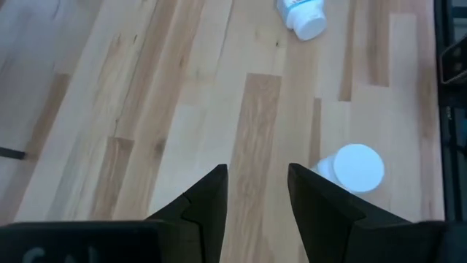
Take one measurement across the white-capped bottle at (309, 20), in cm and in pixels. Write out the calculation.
Actual size: about 5.2 cm
Edges: (284, 20), (325, 20)
Size in the image = 325 - 284 = 41 px
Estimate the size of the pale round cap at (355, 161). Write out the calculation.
Actual size: about 3.9 cm
Edges: (347, 145), (370, 190)
Size in the image = sqrt((370 - 347)^2 + (190 - 145)^2) = 51 px
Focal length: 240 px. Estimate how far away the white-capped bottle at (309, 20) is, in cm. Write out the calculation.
Distance from the camera = focal length * actual size / size in the image = 240 * 5.2 / 41 = 30.4 cm
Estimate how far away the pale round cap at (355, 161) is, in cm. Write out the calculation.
Distance from the camera = focal length * actual size / size in the image = 240 * 3.9 / 51 = 18.4 cm
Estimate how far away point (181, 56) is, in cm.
34.1
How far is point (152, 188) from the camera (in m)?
0.291
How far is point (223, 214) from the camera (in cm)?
9.1
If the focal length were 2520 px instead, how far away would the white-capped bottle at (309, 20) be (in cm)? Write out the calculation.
Distance from the camera = focal length * actual size / size in the image = 2520 * 5.2 / 41 = 319.6 cm
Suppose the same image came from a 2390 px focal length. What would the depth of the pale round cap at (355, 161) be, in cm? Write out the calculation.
Distance from the camera = focal length * actual size / size in the image = 2390 * 3.9 / 51 = 182.8 cm
